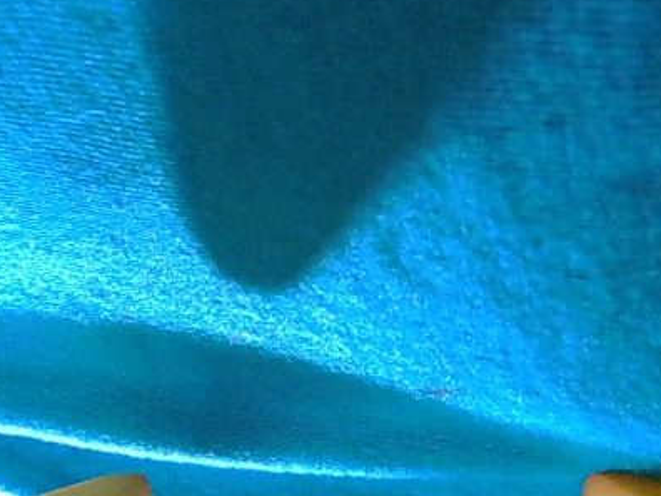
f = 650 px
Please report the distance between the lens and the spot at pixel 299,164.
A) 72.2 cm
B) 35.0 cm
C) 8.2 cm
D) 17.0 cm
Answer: C
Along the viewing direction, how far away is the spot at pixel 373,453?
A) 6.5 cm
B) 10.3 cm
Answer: B
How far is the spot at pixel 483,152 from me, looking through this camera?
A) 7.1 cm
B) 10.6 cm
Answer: A
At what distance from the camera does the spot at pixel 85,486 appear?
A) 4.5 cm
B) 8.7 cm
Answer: B
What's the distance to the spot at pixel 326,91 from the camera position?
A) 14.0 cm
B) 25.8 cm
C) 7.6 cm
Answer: C
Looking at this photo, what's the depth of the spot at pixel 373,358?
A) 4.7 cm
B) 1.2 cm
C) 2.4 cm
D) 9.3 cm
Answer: D
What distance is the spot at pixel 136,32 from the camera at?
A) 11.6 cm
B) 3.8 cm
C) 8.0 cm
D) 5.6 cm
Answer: C
